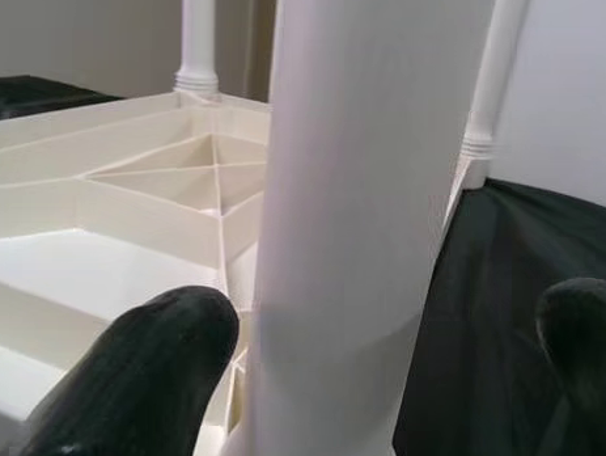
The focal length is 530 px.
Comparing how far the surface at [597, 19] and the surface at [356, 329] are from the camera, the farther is the surface at [597, 19].
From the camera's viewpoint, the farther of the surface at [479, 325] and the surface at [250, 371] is the surface at [479, 325].
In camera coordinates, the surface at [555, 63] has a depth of 500 mm.
